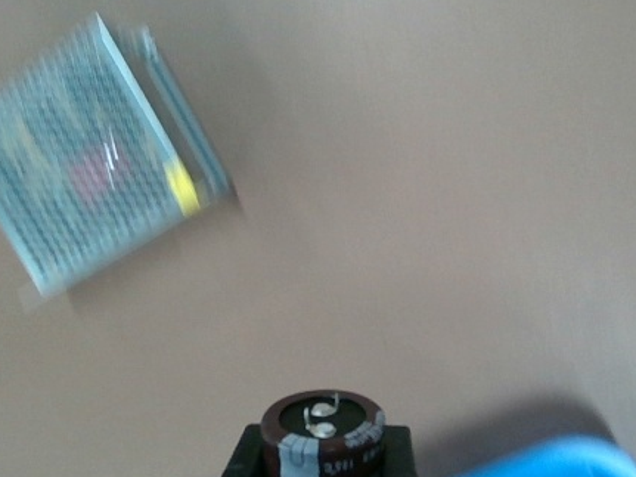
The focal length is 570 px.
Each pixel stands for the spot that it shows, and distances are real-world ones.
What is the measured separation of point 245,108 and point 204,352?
14.7 cm

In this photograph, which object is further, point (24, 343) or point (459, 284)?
point (24, 343)

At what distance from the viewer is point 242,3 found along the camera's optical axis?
316 mm

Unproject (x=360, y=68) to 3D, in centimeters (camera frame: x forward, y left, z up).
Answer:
(30.7, -2.3, 9.0)

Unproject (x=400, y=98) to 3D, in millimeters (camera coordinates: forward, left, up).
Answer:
(305, -44, 74)

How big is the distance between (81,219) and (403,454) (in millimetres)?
238

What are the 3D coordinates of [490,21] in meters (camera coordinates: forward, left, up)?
(0.290, -0.088, 0.111)

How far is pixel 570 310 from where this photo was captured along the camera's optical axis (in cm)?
30.2

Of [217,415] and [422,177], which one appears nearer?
[422,177]

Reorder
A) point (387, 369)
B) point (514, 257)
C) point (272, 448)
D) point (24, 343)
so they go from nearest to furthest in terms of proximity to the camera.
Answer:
point (272, 448)
point (514, 257)
point (387, 369)
point (24, 343)

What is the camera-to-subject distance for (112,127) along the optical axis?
0.301 meters

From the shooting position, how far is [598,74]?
0.282 metres

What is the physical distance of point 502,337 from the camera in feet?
1.024

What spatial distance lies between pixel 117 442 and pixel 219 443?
0.229 ft

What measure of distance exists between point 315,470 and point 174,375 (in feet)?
0.837

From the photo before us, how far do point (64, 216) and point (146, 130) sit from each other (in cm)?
7.0

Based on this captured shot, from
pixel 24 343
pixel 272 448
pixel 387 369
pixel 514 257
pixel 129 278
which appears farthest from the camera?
pixel 24 343

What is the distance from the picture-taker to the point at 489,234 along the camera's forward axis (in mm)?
305

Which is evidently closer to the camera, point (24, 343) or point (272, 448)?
point (272, 448)

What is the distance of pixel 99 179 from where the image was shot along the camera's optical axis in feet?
1.012

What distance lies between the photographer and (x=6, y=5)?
0.346 m

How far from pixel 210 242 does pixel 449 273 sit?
0.139 m

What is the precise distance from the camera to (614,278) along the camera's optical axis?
29.4 cm
